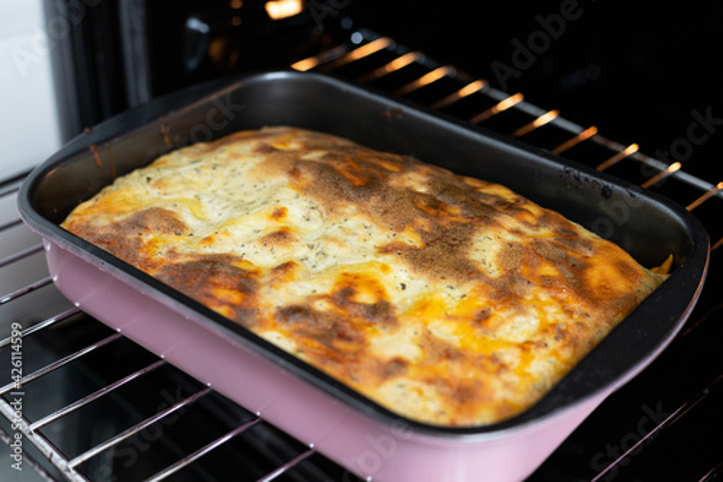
Operator: Is the distance from the camera to the browned cheese crust at [372, 267] smaller than the distance from the camera to the rim of baking pan? Answer yes or no.
Robot: No
Operator: What depth would a depth sensor at the camera report for the spot at pixel [545, 303] (centimetres)?
Robot: Around 74.5 cm
Operator: How far does the browned cheese crust at [372, 267] sit from the rim of baking pan at [555, 401] (centimetres)?
Robot: Around 14.3 cm
Operator: Distance of the spot at pixel [178, 413] from the lens (centimetres)?
Robot: Around 75.9 cm
